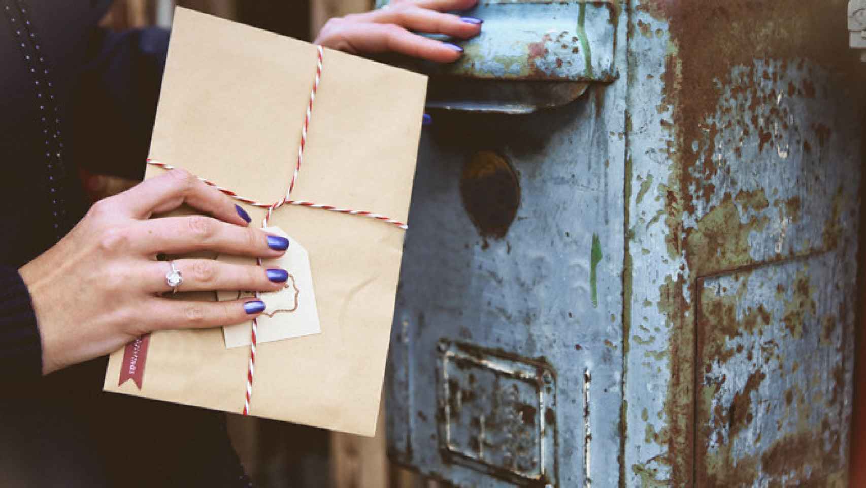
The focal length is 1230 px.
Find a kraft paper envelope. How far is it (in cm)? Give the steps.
Position in the image: (256, 161)
Edges: (288, 40), (291, 421)
Span in pixels = √((291 - 288)² + (421 - 40)²) = 381 px
True span ≈ 24.4 cm
Distance from the camera = focal length · true span / span in pixels = 1230 · 24.4 / 381 = 78.8 cm
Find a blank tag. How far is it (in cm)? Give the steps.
Position in the image: (279, 303)
Edges: (258, 342), (301, 246)
Span in pixels = √((301 - 258)² + (342 - 246)²) = 105 px
True span ≈ 6.7 cm
Distance from the camera = focal length · true span / span in pixels = 1230 · 6.7 / 105 = 78.5 cm
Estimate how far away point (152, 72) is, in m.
0.964
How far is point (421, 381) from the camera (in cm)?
102.0
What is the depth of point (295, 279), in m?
0.781
